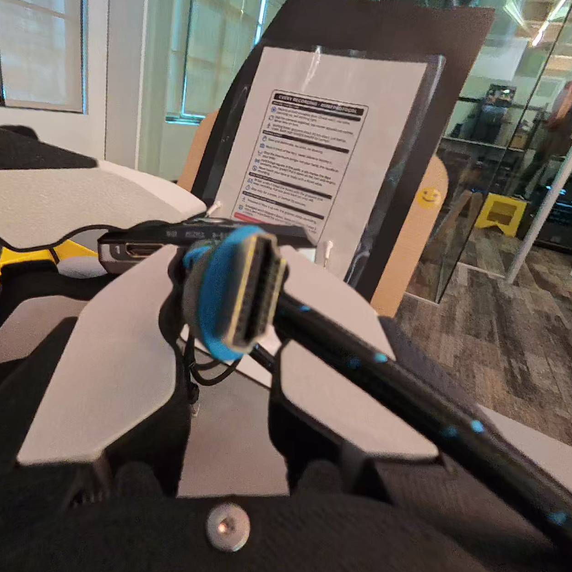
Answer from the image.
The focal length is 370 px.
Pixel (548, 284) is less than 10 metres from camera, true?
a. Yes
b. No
a. Yes

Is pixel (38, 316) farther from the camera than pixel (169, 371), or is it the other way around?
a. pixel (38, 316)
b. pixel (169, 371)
a. pixel (38, 316)

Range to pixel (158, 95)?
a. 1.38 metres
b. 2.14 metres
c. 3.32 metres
c. 3.32 metres

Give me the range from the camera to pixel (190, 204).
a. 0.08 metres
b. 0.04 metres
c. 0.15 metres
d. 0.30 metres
c. 0.15 metres

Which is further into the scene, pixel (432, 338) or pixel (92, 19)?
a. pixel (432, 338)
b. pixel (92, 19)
b. pixel (92, 19)

